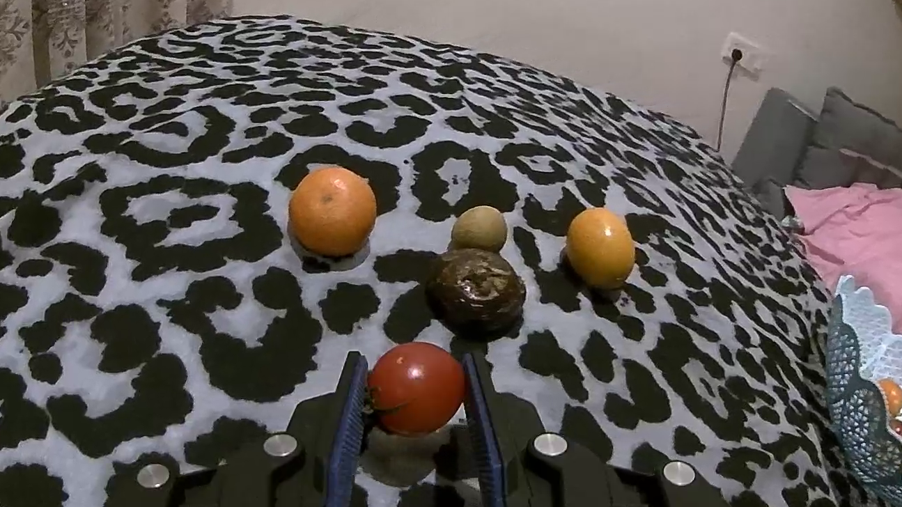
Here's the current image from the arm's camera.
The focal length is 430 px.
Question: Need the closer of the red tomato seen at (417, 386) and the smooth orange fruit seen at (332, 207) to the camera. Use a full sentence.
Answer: Of the red tomato seen at (417, 386) and the smooth orange fruit seen at (332, 207), the one in front from the camera's view is the red tomato.

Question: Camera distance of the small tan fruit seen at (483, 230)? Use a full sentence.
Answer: The small tan fruit seen at (483, 230) is at a depth of 0.203 m.

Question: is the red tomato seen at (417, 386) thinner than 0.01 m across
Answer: No.

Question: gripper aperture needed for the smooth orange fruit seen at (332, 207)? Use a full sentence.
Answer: To fit around the smooth orange fruit seen at (332, 207), the fingers should spread 0.038 m.

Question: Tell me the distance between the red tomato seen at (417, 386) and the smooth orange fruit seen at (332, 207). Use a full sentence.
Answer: The distance separating the red tomato seen at (417, 386) and the smooth orange fruit seen at (332, 207) is roughly 0.093 m.

